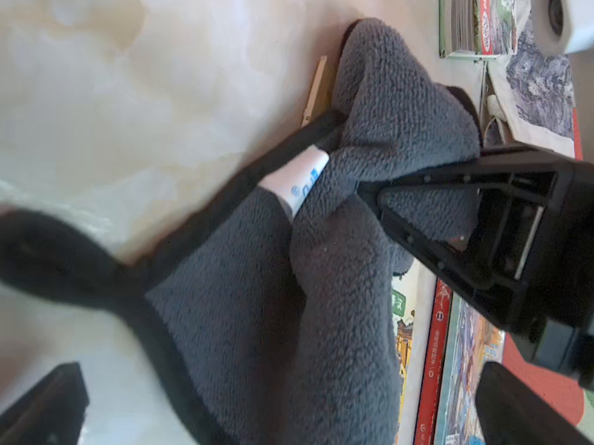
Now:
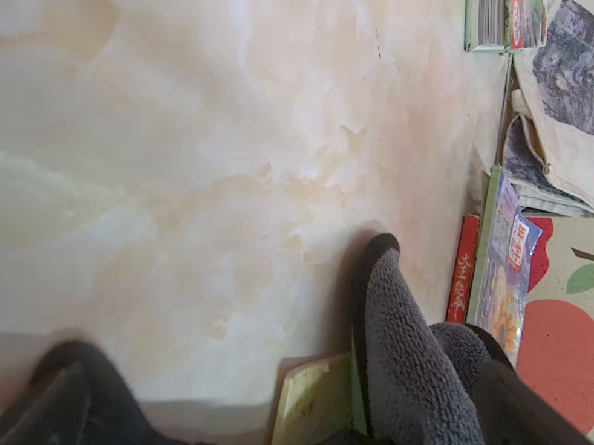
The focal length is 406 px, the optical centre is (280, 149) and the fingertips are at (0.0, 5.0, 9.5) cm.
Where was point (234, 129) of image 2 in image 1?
[237, 112]
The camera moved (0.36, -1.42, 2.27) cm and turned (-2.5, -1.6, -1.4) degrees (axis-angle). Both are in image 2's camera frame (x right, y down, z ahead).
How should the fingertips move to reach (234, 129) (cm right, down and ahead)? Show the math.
Same point in image 1: (237, 112)
Lens distortion: small
With the camera's turn undone = (237, 112) rotated by (2.5, 1.6, 1.4) degrees = (249, 93)
Parallax in y = 93 - 129 = -36 px
Pixels from centre = 93 - 149 = -56 px
Depth = (focal length * move down - pixels from centre * move ahead) / parallax = (406 * (-1.42) - (-56) * 2.27) / (-36) = (-576.52 - (-127.12)) / (-36) = -449.4 / (-36) = 12.5 cm
Right of the camera = (x - centre x) * depth / focal length = (234 - 280) * 12.5 / 406 = -1.4 cm
Down from the camera = (y - centre y) * depth / focal length = (129 - 149) * 12.5 / 406 = -0.6 cm
Offset = (right, down, depth) - fingertips = (-1.4, -0.6, 12.5) - (0.0, 5.0, 9.5) = (-1.4, -5.6, 3.0) cm
Is that point where the fingertips would close? no
